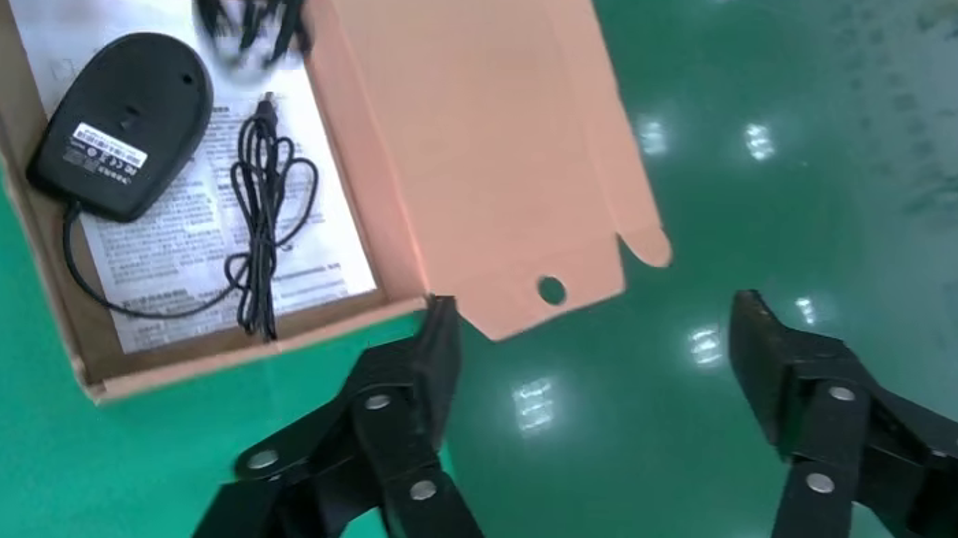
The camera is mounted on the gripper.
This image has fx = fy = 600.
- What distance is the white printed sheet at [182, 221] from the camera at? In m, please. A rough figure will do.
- 0.34 meters
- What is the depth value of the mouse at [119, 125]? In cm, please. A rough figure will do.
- 31 centimeters
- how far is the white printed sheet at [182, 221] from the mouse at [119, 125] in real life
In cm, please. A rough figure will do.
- 6 centimeters
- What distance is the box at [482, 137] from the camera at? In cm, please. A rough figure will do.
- 42 centimeters
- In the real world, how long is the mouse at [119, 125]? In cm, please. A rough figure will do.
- 11 centimeters
